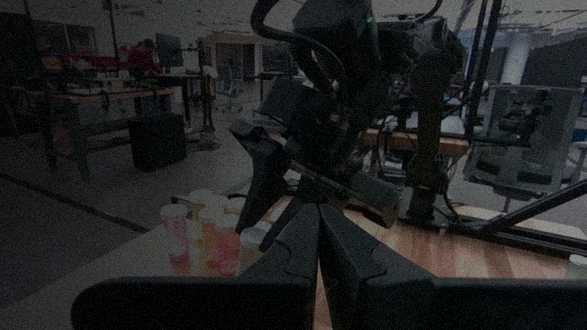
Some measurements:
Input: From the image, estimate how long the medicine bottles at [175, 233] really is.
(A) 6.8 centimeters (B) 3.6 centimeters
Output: (A)
